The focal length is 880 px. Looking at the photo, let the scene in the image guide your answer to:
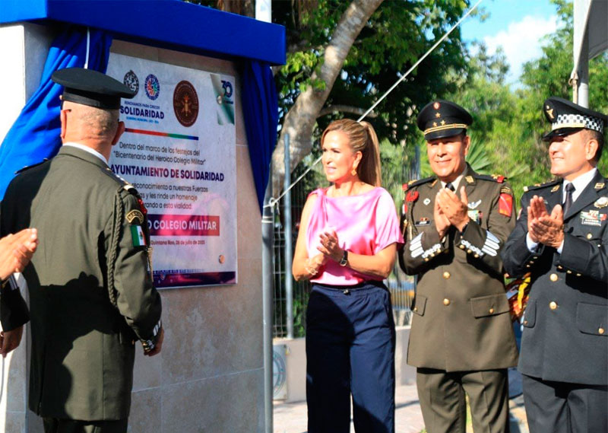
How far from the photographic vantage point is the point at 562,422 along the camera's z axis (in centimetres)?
432

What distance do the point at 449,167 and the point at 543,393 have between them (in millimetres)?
1300

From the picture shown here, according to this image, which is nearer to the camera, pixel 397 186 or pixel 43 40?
pixel 43 40

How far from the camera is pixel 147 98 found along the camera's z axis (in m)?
5.43

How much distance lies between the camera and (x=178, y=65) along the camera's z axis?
570 cm

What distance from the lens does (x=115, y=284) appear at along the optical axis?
3455 millimetres

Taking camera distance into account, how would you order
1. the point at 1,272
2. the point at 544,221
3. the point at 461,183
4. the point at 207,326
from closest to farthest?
1. the point at 1,272
2. the point at 544,221
3. the point at 461,183
4. the point at 207,326

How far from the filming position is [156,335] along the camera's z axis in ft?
12.3

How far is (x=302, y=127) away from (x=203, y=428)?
7.53 meters

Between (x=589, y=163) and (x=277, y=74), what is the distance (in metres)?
9.51

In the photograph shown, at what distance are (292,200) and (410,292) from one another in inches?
103

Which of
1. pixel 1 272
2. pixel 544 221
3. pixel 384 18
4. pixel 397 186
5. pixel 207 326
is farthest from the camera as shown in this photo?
pixel 384 18

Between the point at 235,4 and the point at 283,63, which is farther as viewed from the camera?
the point at 235,4

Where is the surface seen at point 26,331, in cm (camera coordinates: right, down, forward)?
(-145, 60, 460)

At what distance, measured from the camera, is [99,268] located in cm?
348

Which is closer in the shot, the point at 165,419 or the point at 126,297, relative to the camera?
the point at 126,297

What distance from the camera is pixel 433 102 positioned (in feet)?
16.3

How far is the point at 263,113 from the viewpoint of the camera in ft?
20.6

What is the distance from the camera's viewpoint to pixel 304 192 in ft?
33.6

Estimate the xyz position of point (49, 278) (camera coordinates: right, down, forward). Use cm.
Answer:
(-102, 25, 352)

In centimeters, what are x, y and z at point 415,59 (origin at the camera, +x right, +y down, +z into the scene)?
(177, -250, 1399)

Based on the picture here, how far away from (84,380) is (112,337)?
0.20 m

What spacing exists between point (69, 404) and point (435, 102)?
261cm
